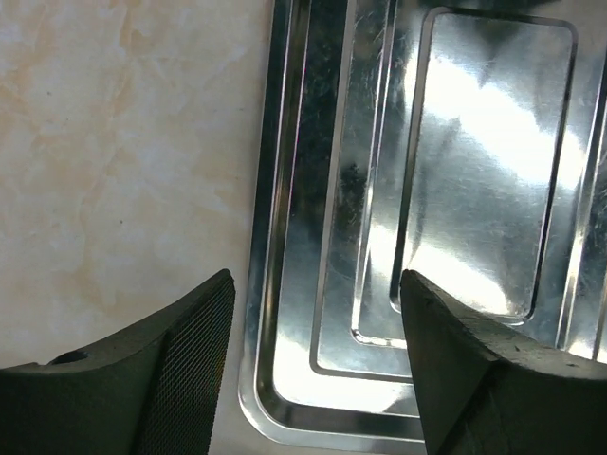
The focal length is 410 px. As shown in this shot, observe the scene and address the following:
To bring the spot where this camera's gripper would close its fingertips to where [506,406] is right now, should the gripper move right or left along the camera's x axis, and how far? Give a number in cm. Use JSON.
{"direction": "right", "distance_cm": 2.9}

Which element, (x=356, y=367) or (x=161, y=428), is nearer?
(x=161, y=428)

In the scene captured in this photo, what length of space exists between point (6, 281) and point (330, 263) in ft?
0.645

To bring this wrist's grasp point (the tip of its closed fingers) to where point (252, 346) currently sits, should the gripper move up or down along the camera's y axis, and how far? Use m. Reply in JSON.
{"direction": "down", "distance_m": 0.053}

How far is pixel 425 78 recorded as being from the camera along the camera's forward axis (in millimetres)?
232

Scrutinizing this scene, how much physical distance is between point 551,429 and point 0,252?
291 millimetres

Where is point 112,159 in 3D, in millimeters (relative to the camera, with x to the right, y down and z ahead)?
(-112, -40, 243)

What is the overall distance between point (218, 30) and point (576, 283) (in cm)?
25.9

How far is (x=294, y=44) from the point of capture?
0.231m

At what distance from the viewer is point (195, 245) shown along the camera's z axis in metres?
0.246

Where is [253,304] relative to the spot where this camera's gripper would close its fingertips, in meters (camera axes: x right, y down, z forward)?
(-0.035, 0.027, 0.099)

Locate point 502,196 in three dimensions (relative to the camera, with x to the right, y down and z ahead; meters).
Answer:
(0.117, -0.018, 0.237)

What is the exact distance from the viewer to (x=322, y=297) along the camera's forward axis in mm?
246

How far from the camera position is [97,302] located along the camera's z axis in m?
0.251

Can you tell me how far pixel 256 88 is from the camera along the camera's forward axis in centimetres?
23.6

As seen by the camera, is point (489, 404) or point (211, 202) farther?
point (211, 202)

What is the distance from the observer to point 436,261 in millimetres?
242

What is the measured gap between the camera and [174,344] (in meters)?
0.087

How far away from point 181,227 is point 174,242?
10mm

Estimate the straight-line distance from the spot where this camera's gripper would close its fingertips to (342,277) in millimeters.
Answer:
98

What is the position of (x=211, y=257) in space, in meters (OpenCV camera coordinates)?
(-0.054, 0.018, 0.247)

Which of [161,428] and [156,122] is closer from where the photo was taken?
[161,428]

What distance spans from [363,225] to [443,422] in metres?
0.150

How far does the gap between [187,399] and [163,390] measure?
0.054ft

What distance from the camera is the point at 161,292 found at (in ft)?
0.819
